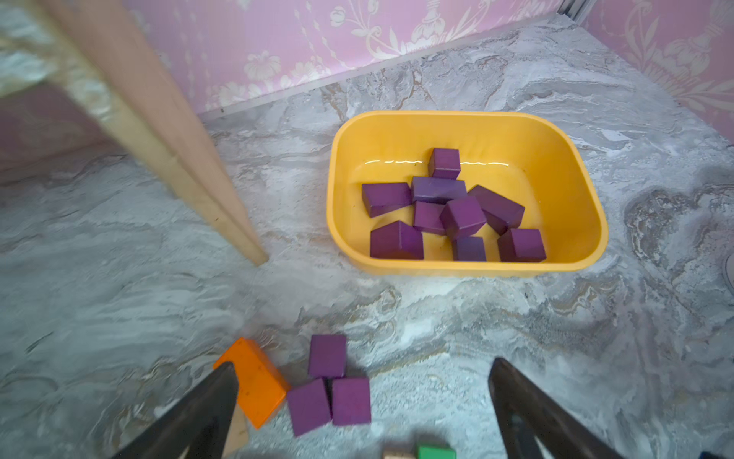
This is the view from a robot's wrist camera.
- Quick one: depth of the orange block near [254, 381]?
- The depth is 20.3cm.
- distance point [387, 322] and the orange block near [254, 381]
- Estimated: 12.1cm.
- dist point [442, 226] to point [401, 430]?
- roughly 17.8cm
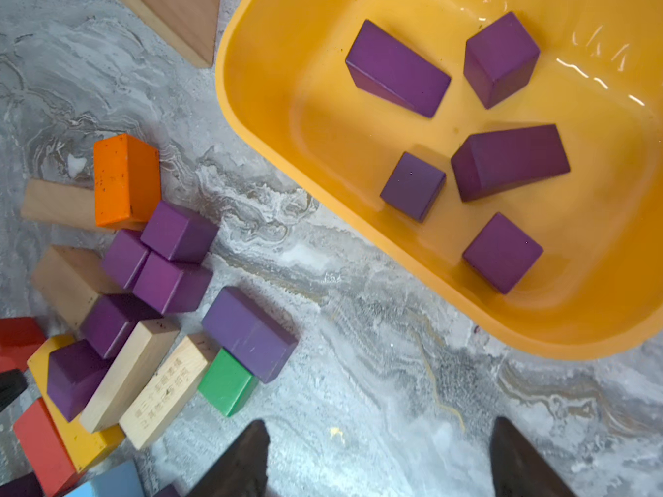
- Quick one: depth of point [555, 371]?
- The depth is 17.3cm.
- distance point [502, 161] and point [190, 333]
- Estimated: 23.5cm.
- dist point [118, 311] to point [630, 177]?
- roughly 32.6cm
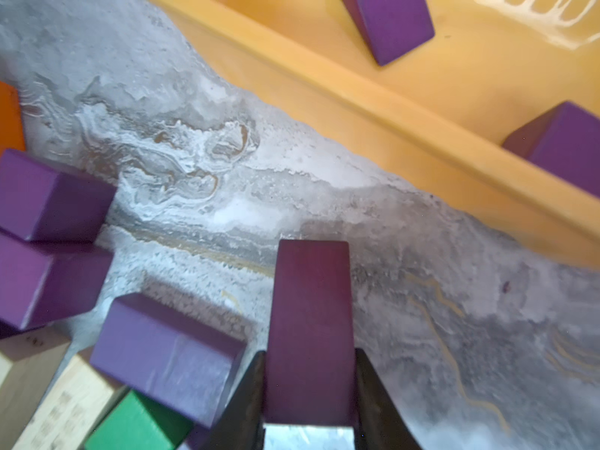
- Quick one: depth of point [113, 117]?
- The depth is 13.7cm.
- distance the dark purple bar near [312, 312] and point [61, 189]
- Estimated: 11.4cm.
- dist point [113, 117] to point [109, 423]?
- roughly 13.6cm
